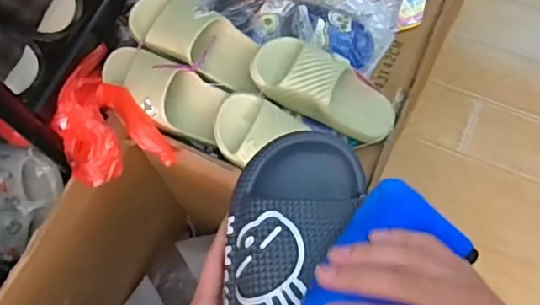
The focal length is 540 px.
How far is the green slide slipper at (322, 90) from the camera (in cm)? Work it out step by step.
Edges: (255, 55), (393, 124)
Actual size across the line of sight ≈ 22.9 cm
Size in the image = √((393 − 255)² + (124 − 55)²) = 154 px
Depth = focal length × actual size ÷ size in the image = 540 × 22.9 ÷ 154 = 80.3 cm
